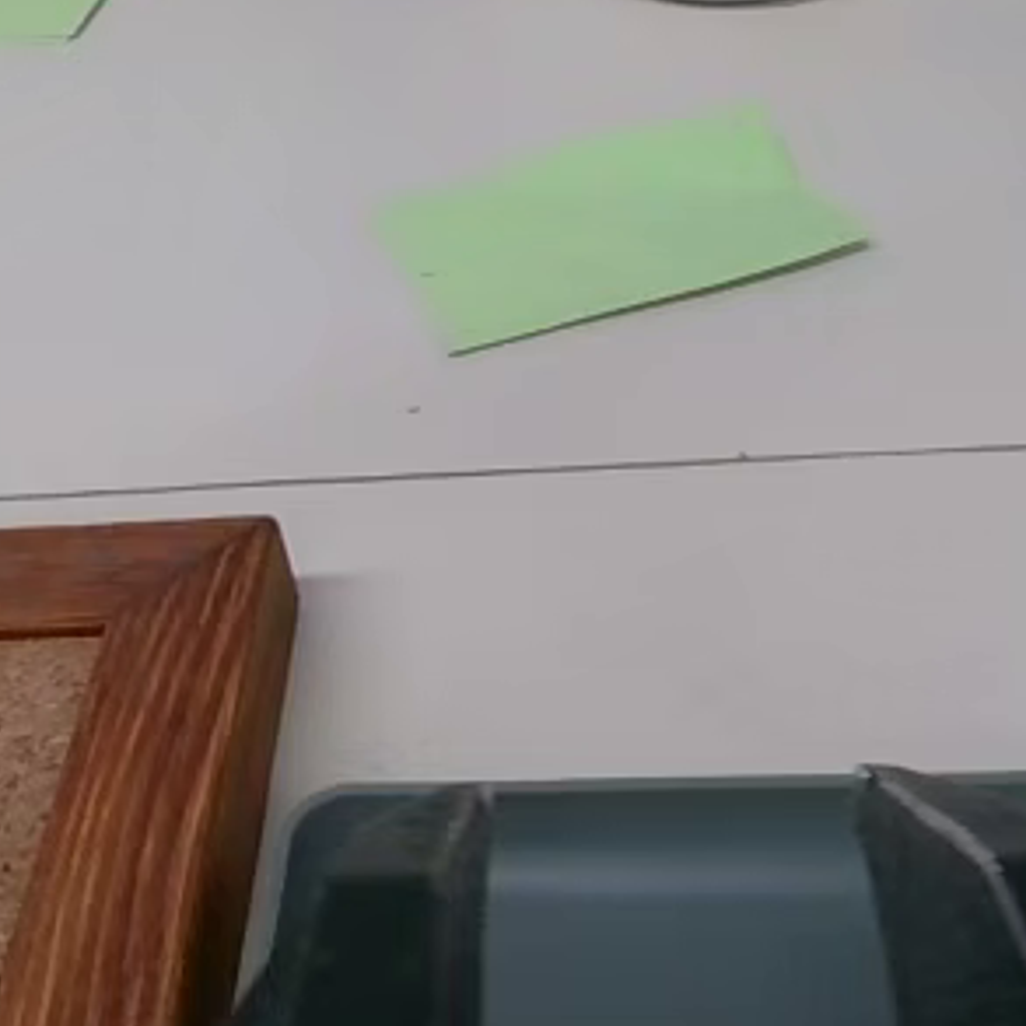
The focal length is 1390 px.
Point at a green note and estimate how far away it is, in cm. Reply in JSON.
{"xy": [604, 225], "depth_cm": 25.6}
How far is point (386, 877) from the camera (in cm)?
7.6
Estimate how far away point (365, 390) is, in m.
0.225
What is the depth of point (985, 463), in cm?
20.5
